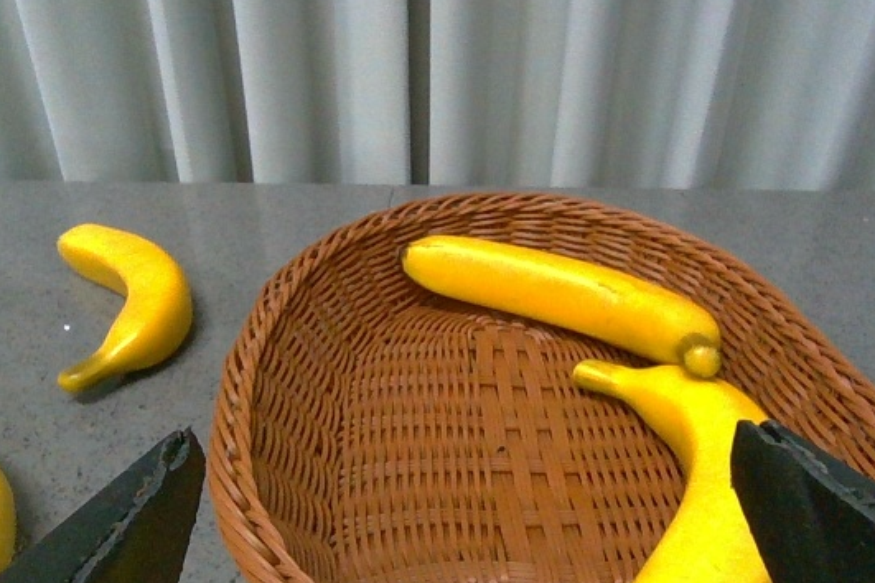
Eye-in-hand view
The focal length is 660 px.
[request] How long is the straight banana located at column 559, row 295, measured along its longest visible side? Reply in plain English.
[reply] Along its longest axis, the straight banana located at column 559, row 295 measures 0.177 m.
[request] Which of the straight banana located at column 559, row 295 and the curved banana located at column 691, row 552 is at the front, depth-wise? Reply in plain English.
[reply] Looking at the straight banana located at column 559, row 295 and the curved banana located at column 691, row 552, what sits nearer the lens is the curved banana.
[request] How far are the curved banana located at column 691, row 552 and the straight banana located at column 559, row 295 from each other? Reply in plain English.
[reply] The vector from the curved banana located at column 691, row 552 to the straight banana located at column 559, row 295 has a length of 0.174 m.
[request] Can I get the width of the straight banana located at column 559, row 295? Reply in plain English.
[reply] The real width of the straight banana located at column 559, row 295 is roughly 0.039 m.
